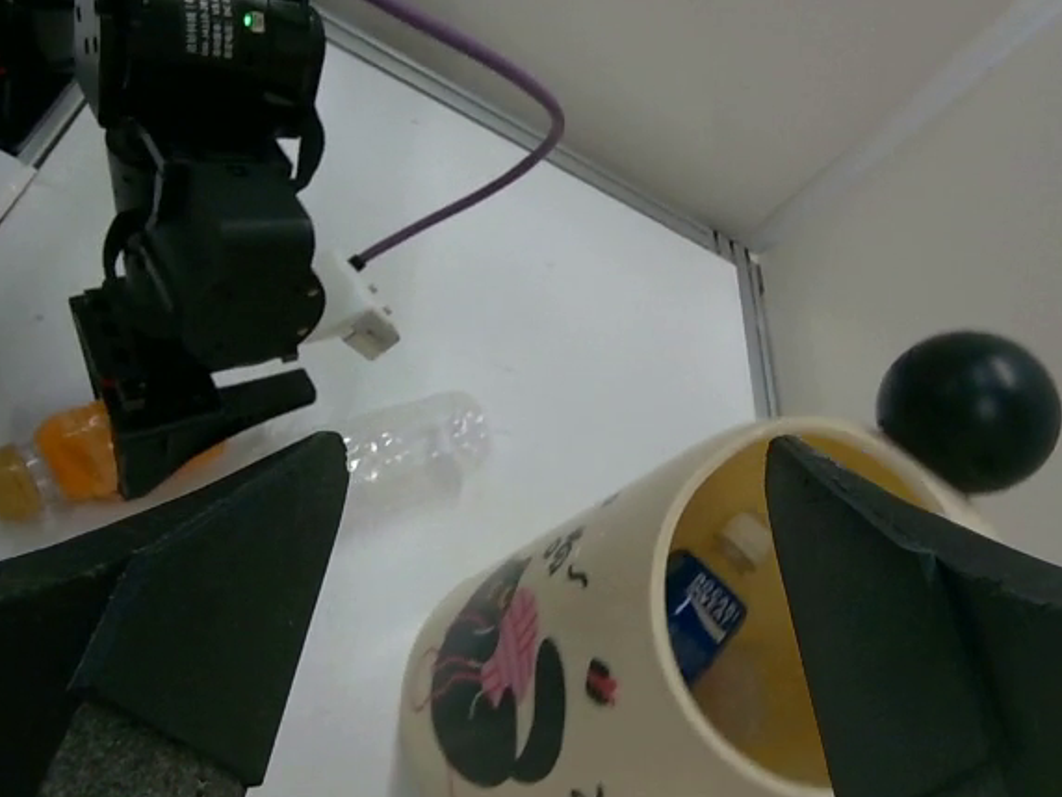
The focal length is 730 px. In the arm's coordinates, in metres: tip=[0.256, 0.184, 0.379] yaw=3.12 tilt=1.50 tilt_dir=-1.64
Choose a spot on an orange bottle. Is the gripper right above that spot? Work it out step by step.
Orange bottle: pixel (67, 465)
Going straight down, the gripper lands at: (193, 706)
Offset right in the picture ≈ -0.101 m
Offset up in the picture ≈ 0.108 m
Picture right, in the arm's axes = (cos(yaw), sin(yaw)) = (cos(3.12), sin(3.12)) = (-1.000, 0.022)
Picture up, in the arm's axes = (-sin(yaw), cos(yaw)) = (-0.022, -1.000)
Move = offset right * picture right + offset up * picture up = -0.101 * (-1.000, 0.022) + 0.108 * (-0.022, -1.000) = (0.099, -0.110) m
Goal = tip + move = (0.256, 0.184) + (0.099, -0.110) = (0.355, 0.074) m
Length of the move = sqrt(0.099^2 + (-0.110)^2) = 0.148 m
Lined up (within 0.02 m)? 0.148 >= 0.02, so no
